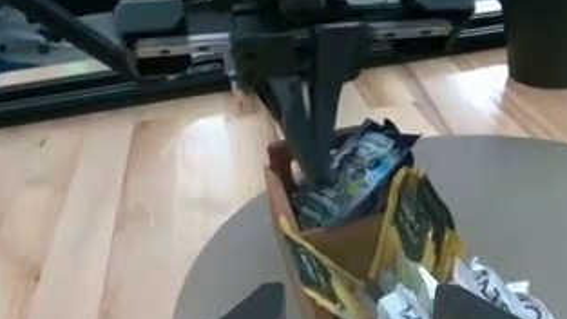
I want to know how far the spot at column 560, row 51 is from the spot at column 365, row 209. (in inches) Roughly is fine. 13 inches
What's the spatial distance between the spot at column 15, row 216 and the spot at column 209, row 194? (in inches) Roughly is fine. 6 inches
Taking 11 inches as the threshold, is the spot at column 560, row 51 beyond it from the camera? yes
the camera and the spot at column 355, row 289 less than 5.4 inches apart? no
Camera distance of the spot at column 365, row 209? (in inches) Roughly is fine. 13 inches
Along the viewing direction, how far away is the spot at column 357, row 19? (in inches) Roughly is fine. 12 inches
How far is the spot at column 459, row 194 from where the picture was taken? (in inches) Roughly is fine. 17 inches
The spot at column 357, row 19 to the spot at column 459, row 194, how far? (in inches) Roughly is fine. 7 inches
